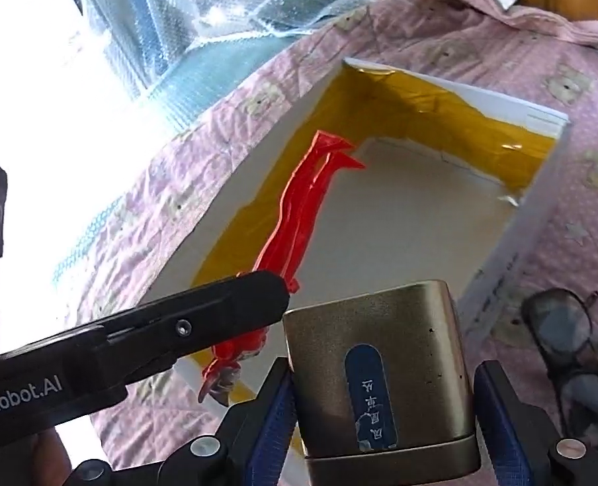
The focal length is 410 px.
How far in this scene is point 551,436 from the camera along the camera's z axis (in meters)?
0.069

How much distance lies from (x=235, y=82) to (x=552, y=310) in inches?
25.17

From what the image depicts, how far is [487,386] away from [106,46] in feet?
3.605

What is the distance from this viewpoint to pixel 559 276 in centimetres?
29.7

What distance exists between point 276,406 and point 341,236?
1.056ft

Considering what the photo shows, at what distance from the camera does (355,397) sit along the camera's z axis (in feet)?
0.325

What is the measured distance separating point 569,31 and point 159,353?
0.552m

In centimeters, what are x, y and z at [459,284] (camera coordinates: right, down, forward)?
(13.9, 3.6, 33.3)

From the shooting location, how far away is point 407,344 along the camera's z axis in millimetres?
97

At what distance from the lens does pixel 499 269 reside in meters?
0.233

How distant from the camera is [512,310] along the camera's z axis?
30.3cm

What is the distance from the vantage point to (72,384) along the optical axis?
0.257ft

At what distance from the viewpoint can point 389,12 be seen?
521 millimetres

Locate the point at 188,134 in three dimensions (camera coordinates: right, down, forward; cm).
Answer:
(-17.5, -16.4, 59.8)

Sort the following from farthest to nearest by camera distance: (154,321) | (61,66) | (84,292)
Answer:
(61,66) > (84,292) > (154,321)

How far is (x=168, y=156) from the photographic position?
607 mm

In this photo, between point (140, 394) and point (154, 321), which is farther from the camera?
point (140, 394)

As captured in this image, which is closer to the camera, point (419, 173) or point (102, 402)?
point (102, 402)

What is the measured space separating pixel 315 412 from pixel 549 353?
0.776 feet

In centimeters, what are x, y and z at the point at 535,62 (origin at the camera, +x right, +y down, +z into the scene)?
(27.7, -22.9, 40.3)

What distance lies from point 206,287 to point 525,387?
10.47 inches

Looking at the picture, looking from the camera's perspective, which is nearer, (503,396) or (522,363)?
(503,396)

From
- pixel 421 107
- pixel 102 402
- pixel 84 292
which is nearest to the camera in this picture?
pixel 102 402
